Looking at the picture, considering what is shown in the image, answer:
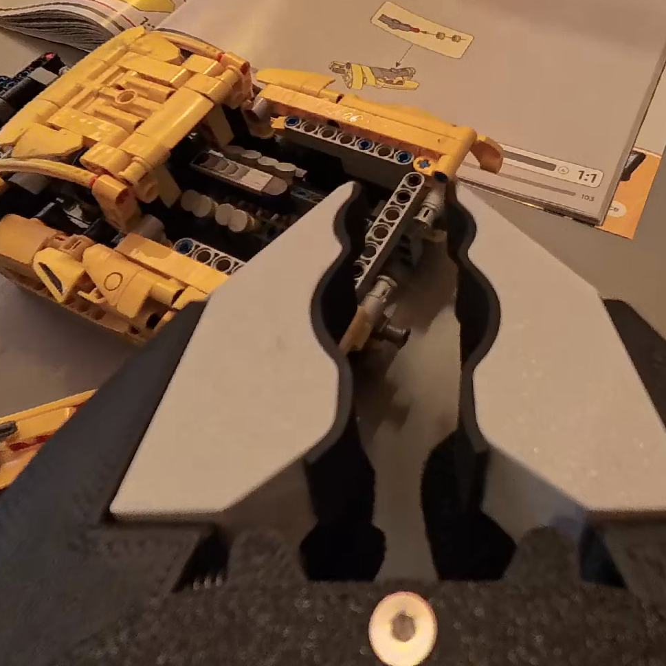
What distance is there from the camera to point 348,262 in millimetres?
105

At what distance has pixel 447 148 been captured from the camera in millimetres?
180

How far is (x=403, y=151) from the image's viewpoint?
18.8 centimetres

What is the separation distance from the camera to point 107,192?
0.174 m

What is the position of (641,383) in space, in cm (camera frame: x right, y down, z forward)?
(4.5, 0.7, 7.5)

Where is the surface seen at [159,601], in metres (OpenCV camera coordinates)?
(-0.015, 0.024, 0.059)

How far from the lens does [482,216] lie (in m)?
0.112

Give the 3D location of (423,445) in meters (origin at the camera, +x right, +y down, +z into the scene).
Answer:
(0.032, 0.035, 0.188)

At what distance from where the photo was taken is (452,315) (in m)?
0.206

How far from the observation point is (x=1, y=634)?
64mm

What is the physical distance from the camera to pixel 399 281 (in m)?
0.216

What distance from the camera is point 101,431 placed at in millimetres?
80
